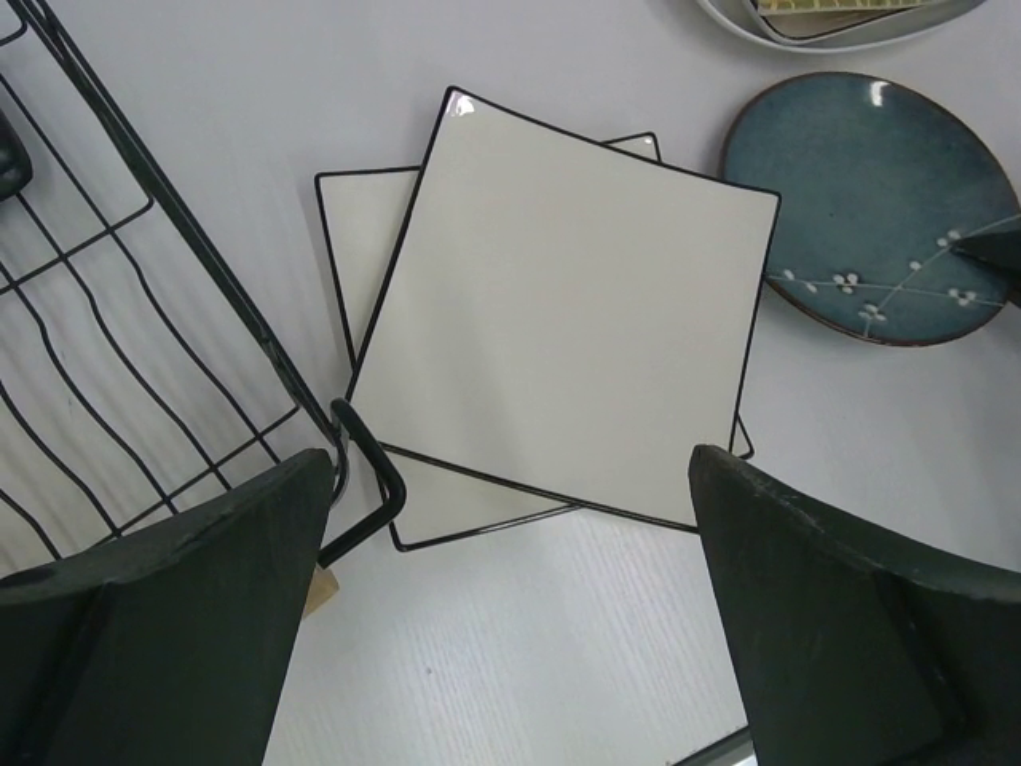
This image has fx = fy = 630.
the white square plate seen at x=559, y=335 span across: 22 centimeters
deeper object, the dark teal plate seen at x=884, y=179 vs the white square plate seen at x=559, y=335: The dark teal plate
